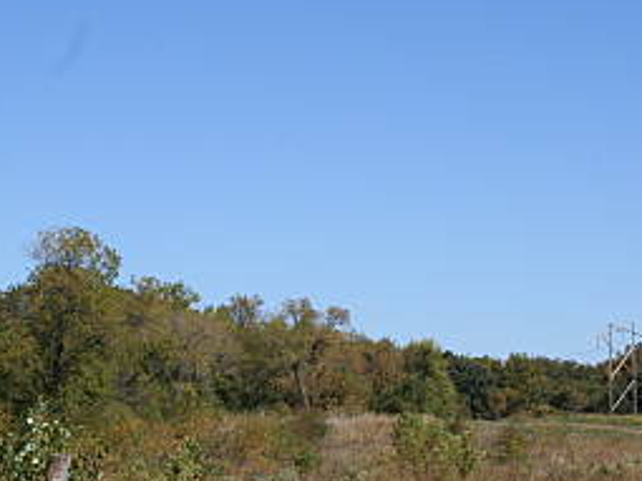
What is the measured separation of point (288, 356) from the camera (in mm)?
63796

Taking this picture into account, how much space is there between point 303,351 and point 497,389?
54.9ft

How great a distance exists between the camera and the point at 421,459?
24.9 meters

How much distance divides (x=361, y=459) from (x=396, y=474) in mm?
11204

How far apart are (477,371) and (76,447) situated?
63.8 metres

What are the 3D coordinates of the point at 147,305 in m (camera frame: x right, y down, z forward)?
(-5.66, 2.15, 49.73)

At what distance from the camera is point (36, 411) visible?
1402 cm

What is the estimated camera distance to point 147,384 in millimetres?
41729

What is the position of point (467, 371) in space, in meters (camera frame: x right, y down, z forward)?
(7.46, 6.69, 77.03)

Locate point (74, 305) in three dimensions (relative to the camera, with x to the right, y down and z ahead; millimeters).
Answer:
(-6409, 1713, 39735)

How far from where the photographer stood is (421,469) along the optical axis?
76.3 feet

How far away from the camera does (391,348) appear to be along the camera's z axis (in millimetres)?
69280

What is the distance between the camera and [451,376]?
246 feet

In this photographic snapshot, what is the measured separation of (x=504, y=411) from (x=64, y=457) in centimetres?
6661

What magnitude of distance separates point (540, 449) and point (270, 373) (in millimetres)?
22883

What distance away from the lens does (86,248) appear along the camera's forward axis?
43848 mm

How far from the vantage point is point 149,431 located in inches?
1067

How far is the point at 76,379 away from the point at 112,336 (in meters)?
2.43
